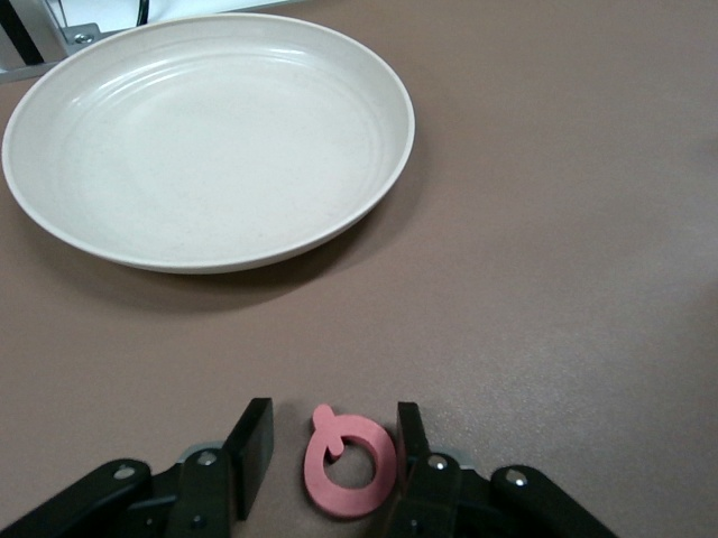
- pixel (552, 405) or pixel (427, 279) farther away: pixel (427, 279)
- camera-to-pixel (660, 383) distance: 0.18 metres
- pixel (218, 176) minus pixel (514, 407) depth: 0.06 metres
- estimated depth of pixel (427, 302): 0.19 metres
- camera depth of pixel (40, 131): 0.22 metres
